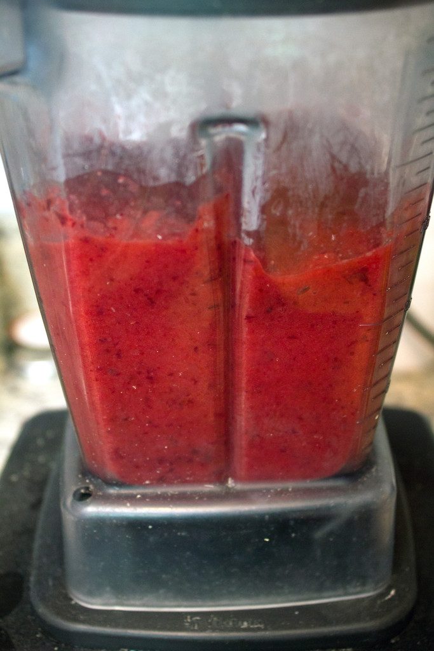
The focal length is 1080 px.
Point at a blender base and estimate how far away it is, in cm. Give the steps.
Pixel: (220, 622)
Edge pixels: (33, 601), (408, 614)
Span in the image = sqrt((408 - 33)^2 + (614 - 601)^2) = 375 px
True span: about 15.0 cm
Depth = focal length * true span / span in the image = 1080 * 15.0 / 375 = 43.2 cm
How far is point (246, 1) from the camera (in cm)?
33.5
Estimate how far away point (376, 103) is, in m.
0.356
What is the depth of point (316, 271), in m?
0.383
